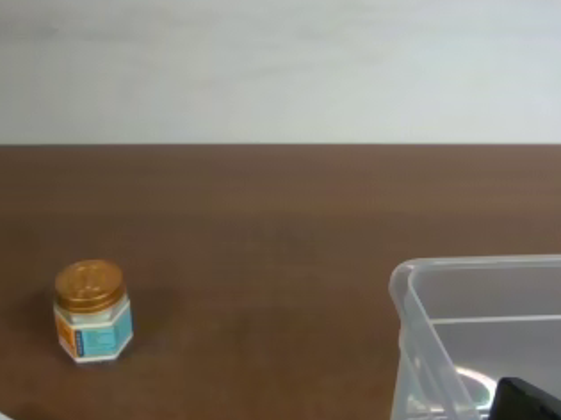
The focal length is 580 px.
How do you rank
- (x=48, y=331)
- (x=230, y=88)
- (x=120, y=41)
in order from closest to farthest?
(x=48, y=331)
(x=120, y=41)
(x=230, y=88)

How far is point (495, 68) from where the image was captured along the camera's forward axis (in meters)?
0.625

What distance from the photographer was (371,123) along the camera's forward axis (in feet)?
2.099

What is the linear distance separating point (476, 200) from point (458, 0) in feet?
0.655

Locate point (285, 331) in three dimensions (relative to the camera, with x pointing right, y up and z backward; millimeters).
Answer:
(2, -78, -373)

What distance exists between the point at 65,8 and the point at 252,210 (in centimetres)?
27.3

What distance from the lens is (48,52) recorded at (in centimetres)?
56.1

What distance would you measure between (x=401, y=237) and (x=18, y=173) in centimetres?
36.3

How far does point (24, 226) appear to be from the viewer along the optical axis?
459mm

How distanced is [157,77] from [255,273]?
26.6cm

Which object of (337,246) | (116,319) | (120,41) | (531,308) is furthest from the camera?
(120,41)

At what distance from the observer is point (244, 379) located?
335 mm

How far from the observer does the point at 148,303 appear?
0.387m

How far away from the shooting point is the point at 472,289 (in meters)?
0.289

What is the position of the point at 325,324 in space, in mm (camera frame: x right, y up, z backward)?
(28, -75, -383)

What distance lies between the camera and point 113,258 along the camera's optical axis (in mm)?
430

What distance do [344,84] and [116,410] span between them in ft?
1.378

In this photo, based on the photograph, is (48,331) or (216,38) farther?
(216,38)

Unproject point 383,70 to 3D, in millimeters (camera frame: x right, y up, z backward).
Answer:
(104, 144, -612)

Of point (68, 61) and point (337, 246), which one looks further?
point (68, 61)

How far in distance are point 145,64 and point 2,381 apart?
0.362 metres

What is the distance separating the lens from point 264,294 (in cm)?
40.7
